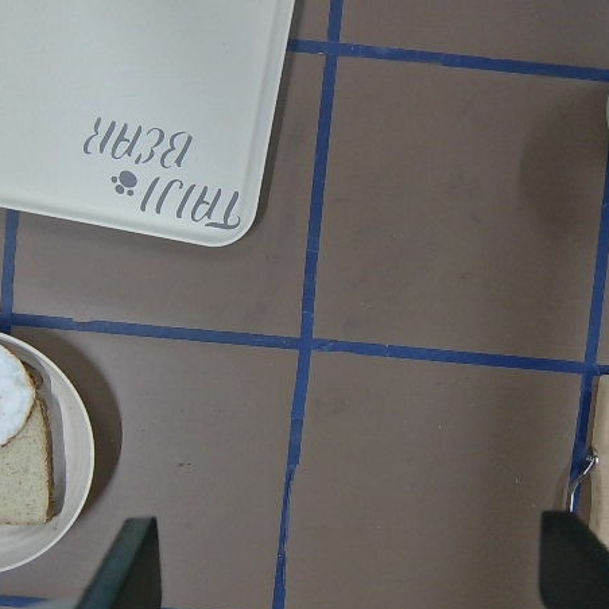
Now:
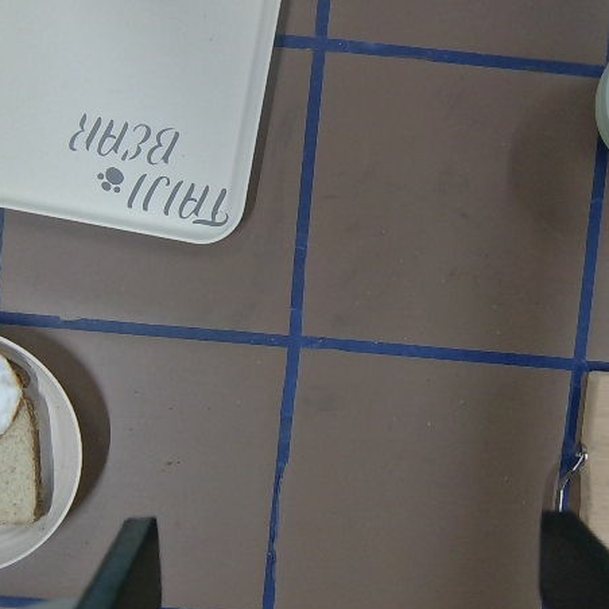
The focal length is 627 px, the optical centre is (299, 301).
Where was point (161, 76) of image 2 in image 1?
[174, 80]
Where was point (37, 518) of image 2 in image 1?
[49, 518]
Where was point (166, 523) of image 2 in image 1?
[176, 525]
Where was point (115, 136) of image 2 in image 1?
[128, 140]
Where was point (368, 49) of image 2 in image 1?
[380, 53]
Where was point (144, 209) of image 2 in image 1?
[157, 212]
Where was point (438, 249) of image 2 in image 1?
[449, 253]
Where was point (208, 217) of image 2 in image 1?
[220, 220]
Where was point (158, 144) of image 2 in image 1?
[171, 148]
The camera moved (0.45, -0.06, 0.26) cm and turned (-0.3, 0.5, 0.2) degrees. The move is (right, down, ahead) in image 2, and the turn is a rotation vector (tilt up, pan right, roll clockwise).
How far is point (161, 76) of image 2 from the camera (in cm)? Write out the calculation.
Match in image 1: (174, 80)
Lens distortion: small
Without the rotation = (174, 80) rotated by (0.3, -0.5, -0.2) degrees = (167, 76)
Shift in x = 167 - 161 = 6 px, too small to triangulate
Depth by eye ≈ 49.2 cm
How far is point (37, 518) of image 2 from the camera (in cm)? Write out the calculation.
Match in image 1: (49, 518)
Lens distortion: small
Without the rotation = (49, 518) rotated by (0.3, -0.5, -0.2) degrees = (44, 516)
Shift in x = 44 - 37 = 7 px, too small to triangulate
Depth by eye ≈ 50.1 cm
